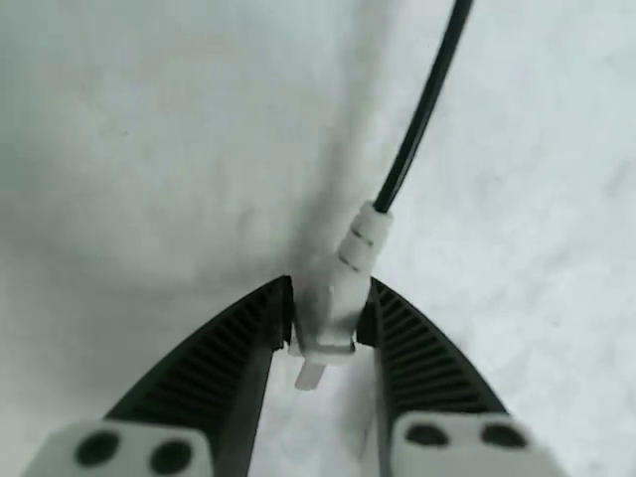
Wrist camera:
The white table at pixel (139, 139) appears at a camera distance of 12cm.
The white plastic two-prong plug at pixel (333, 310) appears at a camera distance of 12cm.
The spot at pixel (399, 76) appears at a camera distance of 11cm.
